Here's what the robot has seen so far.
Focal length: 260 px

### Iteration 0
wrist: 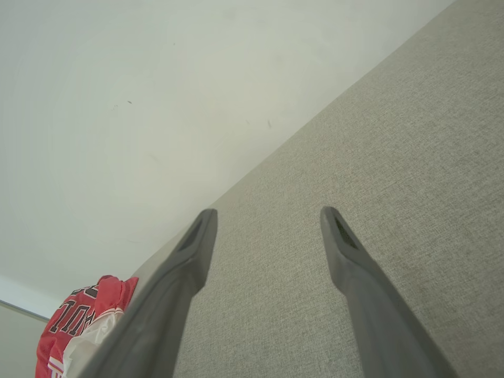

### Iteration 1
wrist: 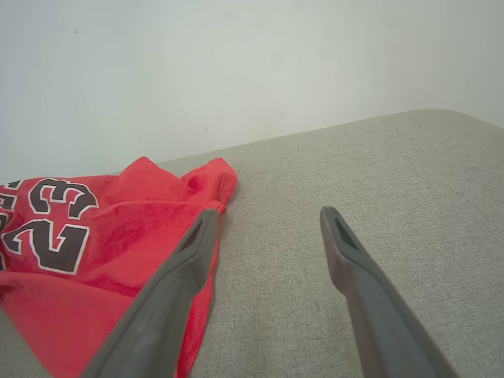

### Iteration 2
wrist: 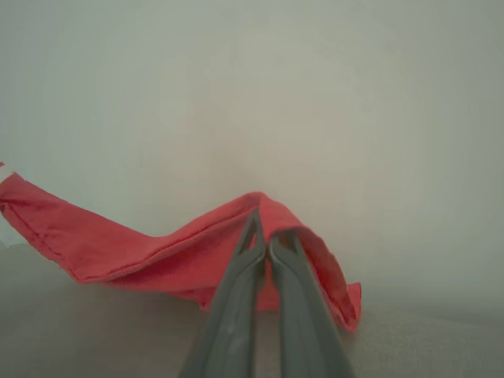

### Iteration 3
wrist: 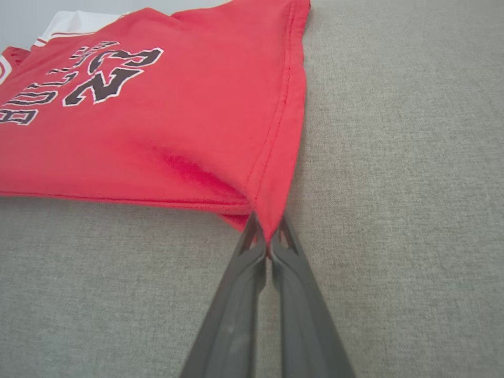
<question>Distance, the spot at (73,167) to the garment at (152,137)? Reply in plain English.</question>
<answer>About 5.6cm apart.</answer>
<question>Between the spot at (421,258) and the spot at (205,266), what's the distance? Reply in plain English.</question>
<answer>It comes to 11.0cm.</answer>
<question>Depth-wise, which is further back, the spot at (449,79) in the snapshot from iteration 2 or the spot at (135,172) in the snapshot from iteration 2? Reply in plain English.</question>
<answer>The spot at (135,172) in the snapshot from iteration 2, by depth.</answer>
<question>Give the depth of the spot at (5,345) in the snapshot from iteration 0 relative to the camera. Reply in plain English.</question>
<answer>The spot at (5,345) in the snapshot from iteration 0 sits about 89.7cm away.</answer>
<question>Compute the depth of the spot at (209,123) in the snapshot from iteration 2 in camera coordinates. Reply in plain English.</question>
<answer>47.0cm, roughly.</answer>
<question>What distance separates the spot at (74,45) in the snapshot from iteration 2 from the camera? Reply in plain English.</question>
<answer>It's roughly 54.5cm from the lens.</answer>
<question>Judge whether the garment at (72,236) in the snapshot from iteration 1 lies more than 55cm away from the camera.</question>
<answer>No.</answer>
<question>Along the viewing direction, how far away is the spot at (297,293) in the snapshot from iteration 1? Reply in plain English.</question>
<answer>Close to 17.9cm.</answer>
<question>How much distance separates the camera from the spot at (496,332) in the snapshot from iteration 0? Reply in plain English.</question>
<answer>It's 10.3cm away.</answer>
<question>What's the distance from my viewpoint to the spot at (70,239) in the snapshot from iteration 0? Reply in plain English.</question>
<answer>Roughly 87.6cm from the viewpoint.</answer>
